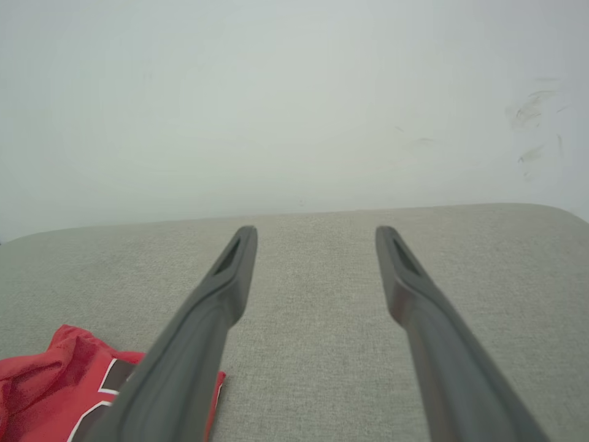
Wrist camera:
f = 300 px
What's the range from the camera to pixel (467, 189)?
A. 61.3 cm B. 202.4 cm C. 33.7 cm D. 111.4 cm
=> A
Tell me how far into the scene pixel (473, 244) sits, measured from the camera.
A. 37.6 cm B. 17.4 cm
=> A
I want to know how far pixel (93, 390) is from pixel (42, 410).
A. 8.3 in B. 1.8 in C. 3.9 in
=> B
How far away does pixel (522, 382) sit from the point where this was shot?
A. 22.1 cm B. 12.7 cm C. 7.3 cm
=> A
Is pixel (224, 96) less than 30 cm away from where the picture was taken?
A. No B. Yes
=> A
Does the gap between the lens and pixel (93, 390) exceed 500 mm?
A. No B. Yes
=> A
